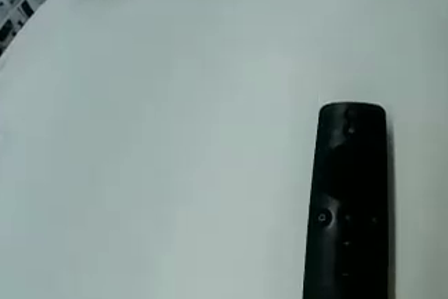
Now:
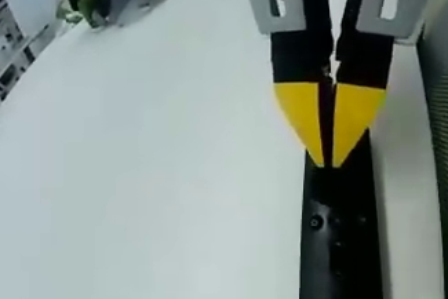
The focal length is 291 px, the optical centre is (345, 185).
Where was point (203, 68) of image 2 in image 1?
[237, 24]
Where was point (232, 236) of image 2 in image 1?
[290, 223]
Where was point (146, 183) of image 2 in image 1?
[178, 156]
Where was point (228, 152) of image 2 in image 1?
[278, 125]
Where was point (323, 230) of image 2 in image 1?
moved
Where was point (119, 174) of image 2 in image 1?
[141, 142]
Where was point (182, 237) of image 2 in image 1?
[228, 222]
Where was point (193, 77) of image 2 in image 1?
[227, 34]
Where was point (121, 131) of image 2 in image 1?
[142, 92]
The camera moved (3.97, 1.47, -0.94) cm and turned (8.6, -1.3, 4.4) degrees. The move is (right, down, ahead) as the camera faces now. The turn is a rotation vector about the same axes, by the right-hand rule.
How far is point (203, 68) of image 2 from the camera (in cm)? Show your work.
In image 1: (237, 24)
Lens distortion: too large to triangulate
Depth ≈ 23.6 cm
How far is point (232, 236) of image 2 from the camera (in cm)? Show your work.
In image 1: (290, 223)
Lens distortion: too large to triangulate
Depth ≈ 15.0 cm
